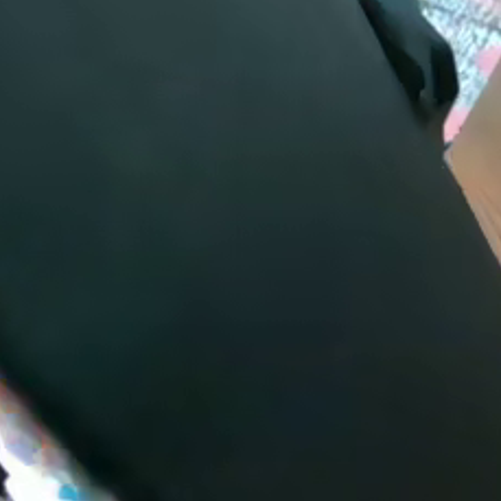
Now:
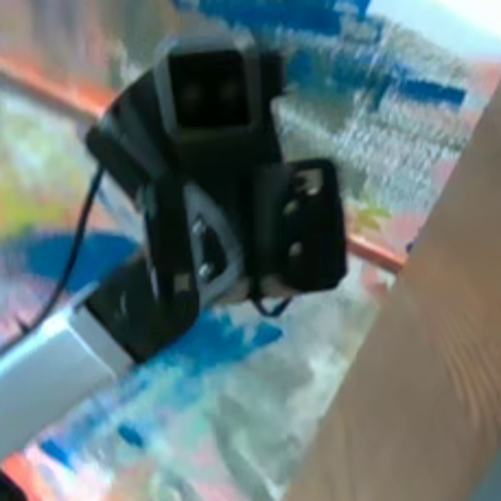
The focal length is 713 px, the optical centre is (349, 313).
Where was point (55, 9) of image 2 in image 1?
out of view
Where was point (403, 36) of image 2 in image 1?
out of view
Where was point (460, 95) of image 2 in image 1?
out of view
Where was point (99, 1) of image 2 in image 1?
out of view
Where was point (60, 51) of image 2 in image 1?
out of view
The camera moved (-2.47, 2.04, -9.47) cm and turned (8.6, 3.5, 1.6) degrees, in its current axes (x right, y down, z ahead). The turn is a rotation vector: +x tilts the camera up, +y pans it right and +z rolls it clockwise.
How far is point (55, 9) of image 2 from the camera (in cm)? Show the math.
In image 1: out of view, so can't triangulate
Depth ≈ 116.1 cm
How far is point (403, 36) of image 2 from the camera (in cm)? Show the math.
In image 1: out of view, so can't triangulate
Depth ≈ 120.8 cm
